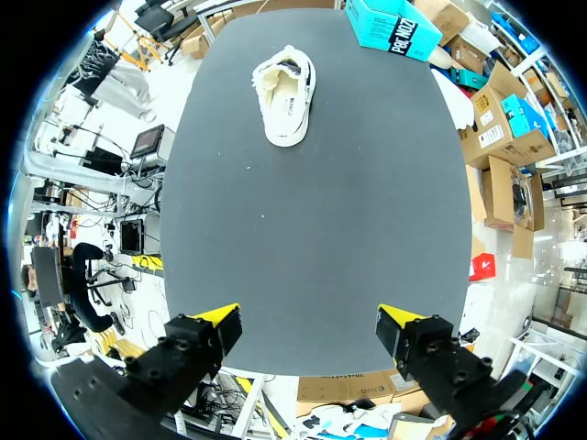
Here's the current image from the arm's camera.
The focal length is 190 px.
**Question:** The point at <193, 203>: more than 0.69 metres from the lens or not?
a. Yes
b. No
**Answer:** b

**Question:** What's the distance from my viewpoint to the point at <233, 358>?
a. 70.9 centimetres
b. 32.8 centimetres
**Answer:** b

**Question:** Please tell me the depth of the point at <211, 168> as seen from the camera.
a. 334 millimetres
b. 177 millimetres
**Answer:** a

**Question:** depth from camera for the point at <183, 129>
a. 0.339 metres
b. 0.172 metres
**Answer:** a

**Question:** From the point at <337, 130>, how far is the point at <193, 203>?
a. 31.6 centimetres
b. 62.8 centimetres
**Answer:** a

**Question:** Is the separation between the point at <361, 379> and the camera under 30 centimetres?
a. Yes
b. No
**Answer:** b

